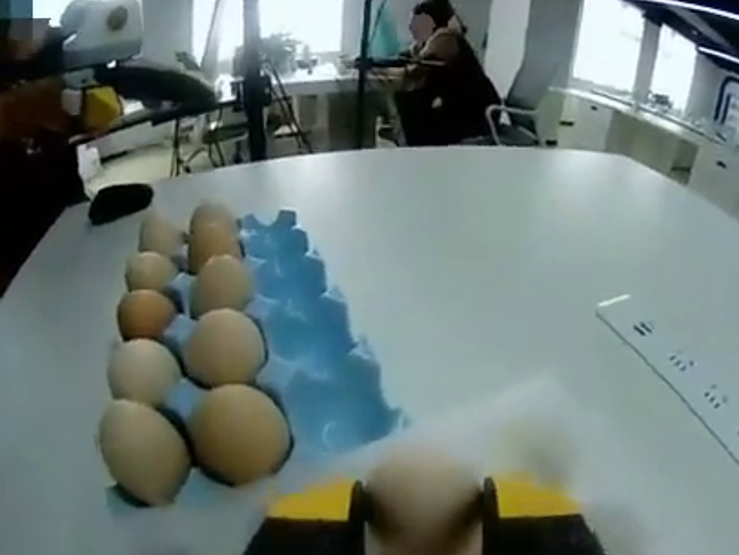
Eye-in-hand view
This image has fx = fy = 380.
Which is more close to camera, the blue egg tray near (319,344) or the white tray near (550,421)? The white tray
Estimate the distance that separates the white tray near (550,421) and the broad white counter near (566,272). 7.9 in
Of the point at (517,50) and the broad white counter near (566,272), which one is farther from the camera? The point at (517,50)
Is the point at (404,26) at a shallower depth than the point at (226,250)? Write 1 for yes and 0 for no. 0
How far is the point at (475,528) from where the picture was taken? 3.7 in
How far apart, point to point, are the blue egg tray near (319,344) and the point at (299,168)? 14.9 in
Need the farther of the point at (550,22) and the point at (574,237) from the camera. The point at (550,22)
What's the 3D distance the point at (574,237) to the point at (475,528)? 14.0 in
